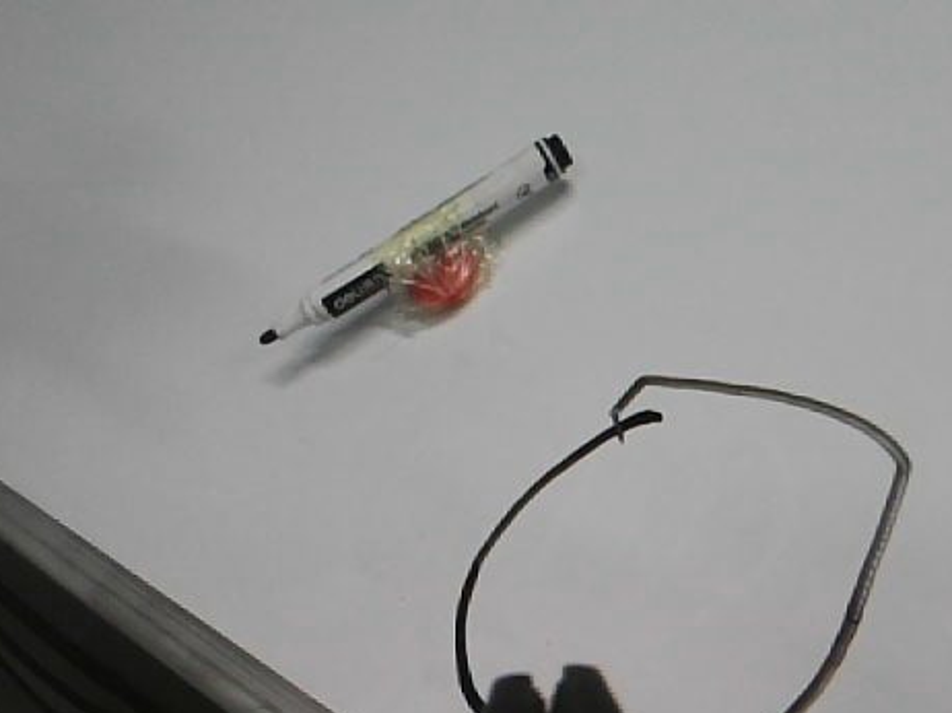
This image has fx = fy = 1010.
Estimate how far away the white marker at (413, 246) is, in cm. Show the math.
Real span ≈ 13.8 cm
Endpoints: (264, 343), (565, 148)
Span in pixels = √((565 − 264)² + (343 − 148)²) = 359 px
Distance = focal length × real span ÷ span in pixels = 1010 × 13.8 ÷ 359 = 38.8 cm
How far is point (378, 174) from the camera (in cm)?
43.3
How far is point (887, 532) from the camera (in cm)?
29.0
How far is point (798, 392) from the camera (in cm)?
31.8
